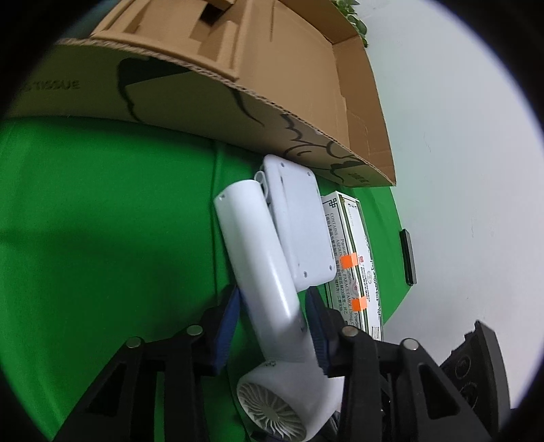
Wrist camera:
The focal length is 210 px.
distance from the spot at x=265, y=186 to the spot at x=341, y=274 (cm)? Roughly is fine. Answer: 10 cm
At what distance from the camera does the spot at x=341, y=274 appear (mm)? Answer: 174 mm
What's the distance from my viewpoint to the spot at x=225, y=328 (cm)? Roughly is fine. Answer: 8 cm
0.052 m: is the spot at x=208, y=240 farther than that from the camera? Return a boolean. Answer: true
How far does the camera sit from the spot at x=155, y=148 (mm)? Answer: 106 mm
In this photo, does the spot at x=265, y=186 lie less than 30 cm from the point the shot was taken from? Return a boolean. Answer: true
